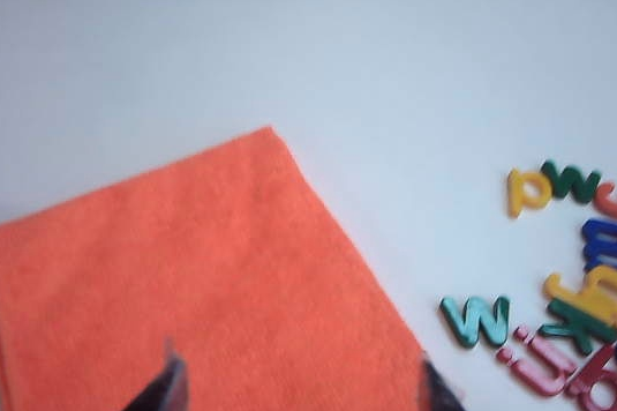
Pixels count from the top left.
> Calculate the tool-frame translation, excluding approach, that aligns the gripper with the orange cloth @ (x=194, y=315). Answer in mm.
left by 60 mm / down by 94 mm
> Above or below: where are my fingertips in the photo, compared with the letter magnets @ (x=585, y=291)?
below
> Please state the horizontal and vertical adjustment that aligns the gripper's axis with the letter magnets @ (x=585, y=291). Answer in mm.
right by 121 mm / down by 105 mm
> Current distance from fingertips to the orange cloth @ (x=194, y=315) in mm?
about 148 mm
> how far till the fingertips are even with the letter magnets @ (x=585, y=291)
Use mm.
about 125 mm
